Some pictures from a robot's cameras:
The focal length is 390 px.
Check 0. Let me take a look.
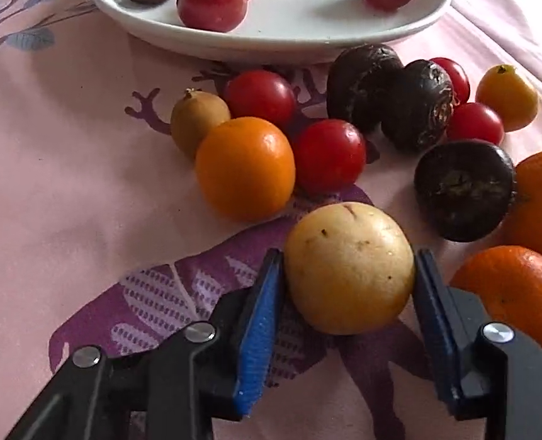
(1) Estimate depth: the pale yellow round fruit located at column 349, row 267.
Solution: about 0.105 m
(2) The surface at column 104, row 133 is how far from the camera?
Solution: about 0.172 m
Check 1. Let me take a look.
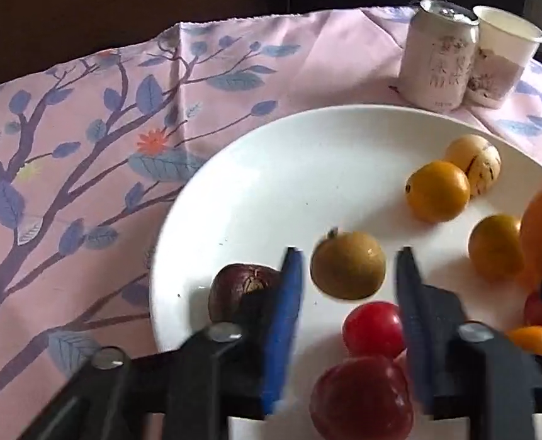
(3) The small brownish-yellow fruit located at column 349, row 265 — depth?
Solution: about 0.119 m
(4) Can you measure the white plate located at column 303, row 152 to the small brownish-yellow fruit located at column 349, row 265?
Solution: about 0.145 m
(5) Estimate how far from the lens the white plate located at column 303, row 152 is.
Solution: about 0.251 m
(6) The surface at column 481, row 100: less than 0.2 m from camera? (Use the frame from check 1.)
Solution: no
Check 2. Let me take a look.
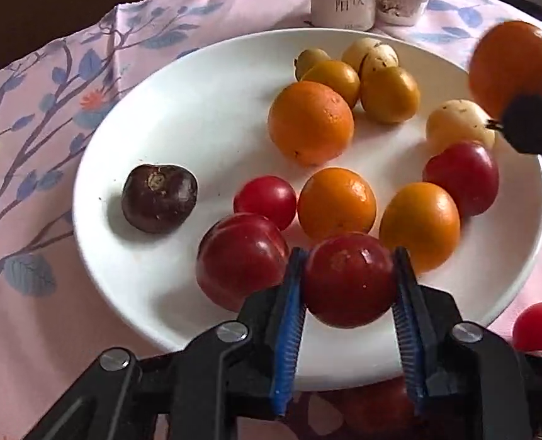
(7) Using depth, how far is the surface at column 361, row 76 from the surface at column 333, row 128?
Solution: about 0.073 m
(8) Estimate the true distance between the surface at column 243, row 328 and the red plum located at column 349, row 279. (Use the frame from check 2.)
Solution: about 0.035 m
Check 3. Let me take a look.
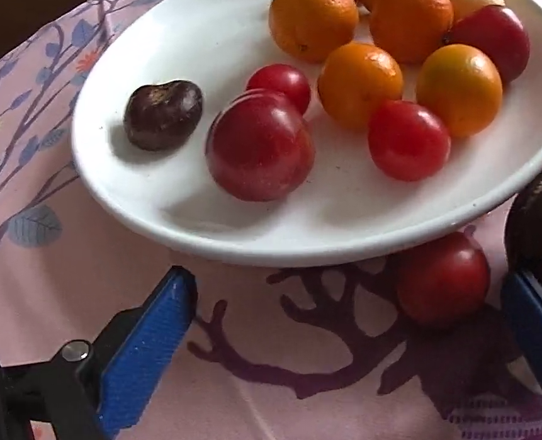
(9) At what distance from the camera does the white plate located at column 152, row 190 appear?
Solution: about 0.163 m
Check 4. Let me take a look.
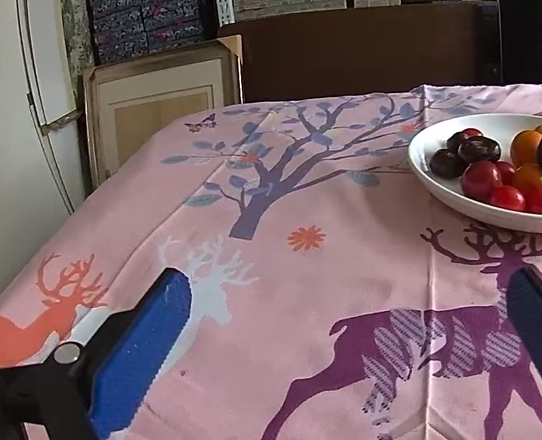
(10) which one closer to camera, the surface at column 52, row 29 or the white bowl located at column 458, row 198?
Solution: the white bowl located at column 458, row 198
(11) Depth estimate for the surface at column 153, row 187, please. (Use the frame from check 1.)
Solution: about 0.259 m
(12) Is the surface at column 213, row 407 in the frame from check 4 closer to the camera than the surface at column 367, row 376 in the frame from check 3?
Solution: no
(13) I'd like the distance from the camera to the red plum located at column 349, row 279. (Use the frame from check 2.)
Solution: about 0.106 m
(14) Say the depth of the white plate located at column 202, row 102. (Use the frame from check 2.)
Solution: about 0.262 m
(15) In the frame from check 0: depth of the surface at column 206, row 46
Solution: about 0.162 m
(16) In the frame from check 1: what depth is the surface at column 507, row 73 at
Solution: about 0.287 m
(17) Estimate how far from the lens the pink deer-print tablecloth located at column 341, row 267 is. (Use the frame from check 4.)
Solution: about 0.300 m
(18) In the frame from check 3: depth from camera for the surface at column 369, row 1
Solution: about 0.199 m
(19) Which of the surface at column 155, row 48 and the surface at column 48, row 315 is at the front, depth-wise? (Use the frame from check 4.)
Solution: the surface at column 48, row 315
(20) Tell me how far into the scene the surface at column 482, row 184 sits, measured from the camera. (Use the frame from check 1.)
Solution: about 0.223 m
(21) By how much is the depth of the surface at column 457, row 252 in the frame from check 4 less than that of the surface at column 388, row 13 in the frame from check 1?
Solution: 0.181 m
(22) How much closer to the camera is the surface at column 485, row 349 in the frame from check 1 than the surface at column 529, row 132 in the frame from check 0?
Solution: 0.118 m
